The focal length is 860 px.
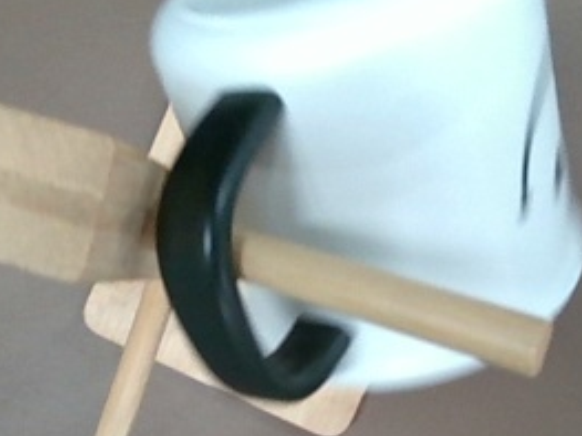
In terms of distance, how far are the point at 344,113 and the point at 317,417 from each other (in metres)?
0.318

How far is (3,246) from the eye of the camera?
14.0 centimetres

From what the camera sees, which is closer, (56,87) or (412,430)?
(412,430)

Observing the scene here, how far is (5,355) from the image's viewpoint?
19.27 inches

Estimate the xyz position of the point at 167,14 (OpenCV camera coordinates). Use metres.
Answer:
(-0.026, -0.042, 0.185)

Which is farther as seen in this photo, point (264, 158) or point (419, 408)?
point (419, 408)

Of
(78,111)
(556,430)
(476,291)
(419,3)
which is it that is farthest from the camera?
(78,111)

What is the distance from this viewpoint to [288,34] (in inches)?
6.54

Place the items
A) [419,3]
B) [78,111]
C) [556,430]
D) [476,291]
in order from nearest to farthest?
[419,3] → [476,291] → [556,430] → [78,111]

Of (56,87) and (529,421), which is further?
(56,87)

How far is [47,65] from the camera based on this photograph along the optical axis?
1.633 ft

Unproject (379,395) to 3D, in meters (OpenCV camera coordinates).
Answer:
(0.049, 0.098, 0.468)

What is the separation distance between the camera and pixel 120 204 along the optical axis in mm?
149

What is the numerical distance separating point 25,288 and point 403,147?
367mm

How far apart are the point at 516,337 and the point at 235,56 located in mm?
76

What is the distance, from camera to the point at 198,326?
155 mm

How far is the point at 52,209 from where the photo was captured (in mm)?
140

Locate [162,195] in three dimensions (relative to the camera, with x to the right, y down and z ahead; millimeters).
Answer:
(-23, -4, 158)

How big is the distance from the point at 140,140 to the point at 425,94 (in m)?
0.340

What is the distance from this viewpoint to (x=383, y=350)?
0.597ft

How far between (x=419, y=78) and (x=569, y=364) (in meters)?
0.337

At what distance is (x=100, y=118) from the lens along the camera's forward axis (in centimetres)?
49.3
